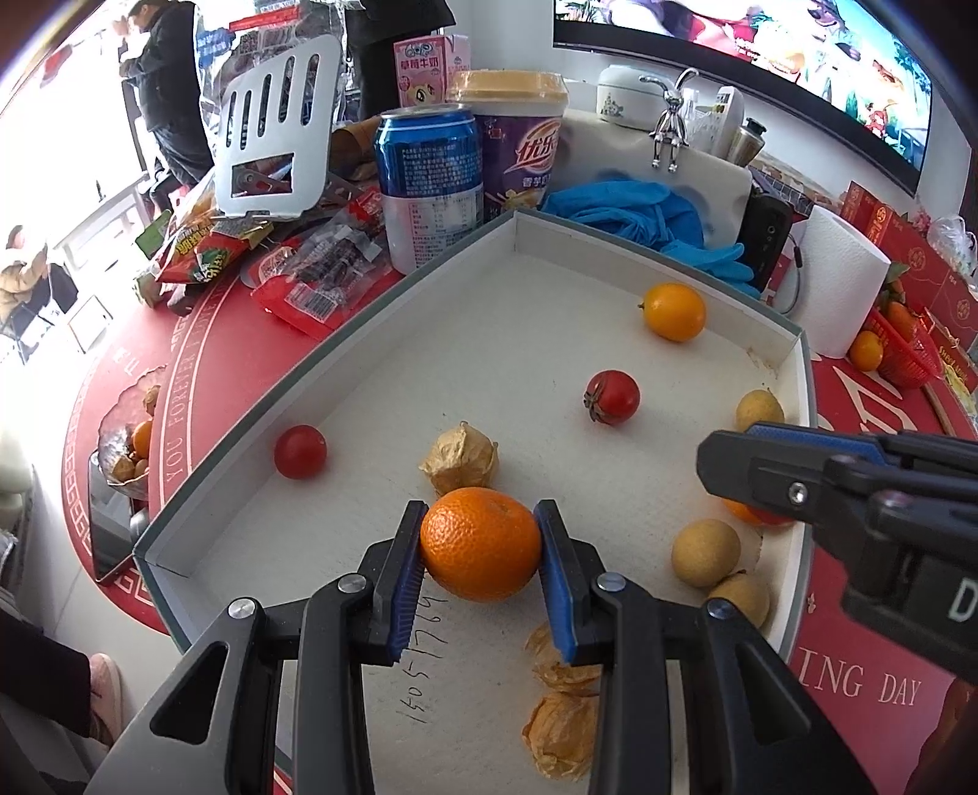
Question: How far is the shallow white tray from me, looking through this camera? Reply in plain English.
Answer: 0.204m or so.

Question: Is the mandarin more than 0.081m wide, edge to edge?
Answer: No

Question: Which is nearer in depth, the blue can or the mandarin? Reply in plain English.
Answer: The mandarin, I think.

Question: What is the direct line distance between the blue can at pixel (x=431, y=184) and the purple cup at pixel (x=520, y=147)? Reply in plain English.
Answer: Estimated: 0.067m.

